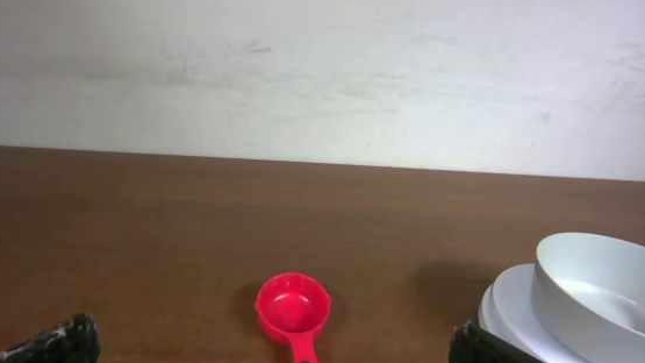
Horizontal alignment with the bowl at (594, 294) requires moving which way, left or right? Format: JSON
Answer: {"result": "right"}
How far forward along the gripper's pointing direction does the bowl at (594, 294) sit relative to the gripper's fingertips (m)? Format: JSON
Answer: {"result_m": 0.175}
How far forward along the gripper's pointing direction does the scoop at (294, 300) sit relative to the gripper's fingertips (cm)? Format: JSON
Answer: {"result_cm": 18.6}
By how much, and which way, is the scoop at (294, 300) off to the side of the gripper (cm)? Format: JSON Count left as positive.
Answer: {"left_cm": -1.3}
